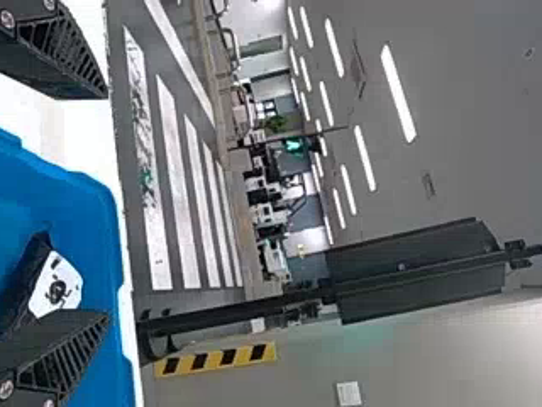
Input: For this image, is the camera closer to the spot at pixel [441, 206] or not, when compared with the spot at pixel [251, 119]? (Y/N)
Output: Y
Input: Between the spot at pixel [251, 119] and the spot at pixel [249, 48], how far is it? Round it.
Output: 162 centimeters
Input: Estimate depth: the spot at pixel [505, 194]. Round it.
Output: 307 centimeters
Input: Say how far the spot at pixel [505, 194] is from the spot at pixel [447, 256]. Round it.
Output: 184 centimeters
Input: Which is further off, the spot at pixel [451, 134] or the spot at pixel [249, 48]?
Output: The spot at pixel [249, 48]
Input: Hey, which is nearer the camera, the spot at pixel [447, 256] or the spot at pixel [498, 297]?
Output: The spot at pixel [447, 256]
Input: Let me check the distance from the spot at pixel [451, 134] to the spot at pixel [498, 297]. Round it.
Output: 181 centimeters
